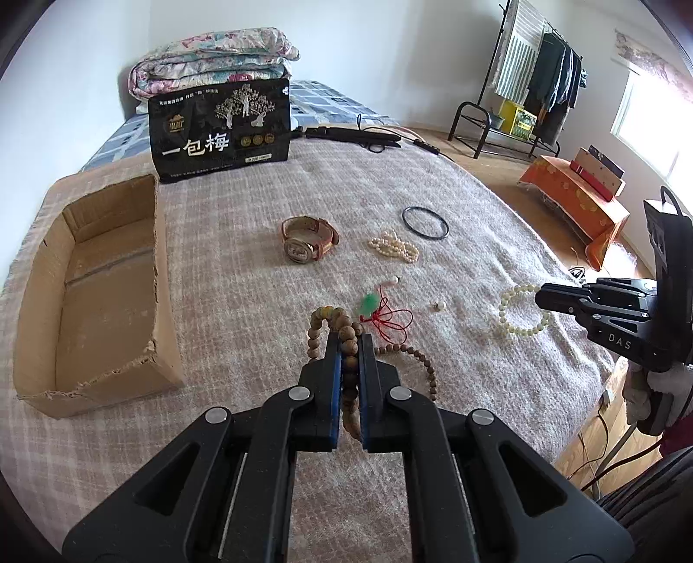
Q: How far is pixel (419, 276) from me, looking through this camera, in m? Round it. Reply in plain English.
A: That's 0.29 m.
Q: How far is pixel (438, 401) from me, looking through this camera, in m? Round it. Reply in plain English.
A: That's 0.20 m.
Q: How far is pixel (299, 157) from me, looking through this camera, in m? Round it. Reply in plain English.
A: That's 0.45 m.
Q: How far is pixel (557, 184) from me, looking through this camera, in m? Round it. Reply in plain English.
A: That's 1.19 m.
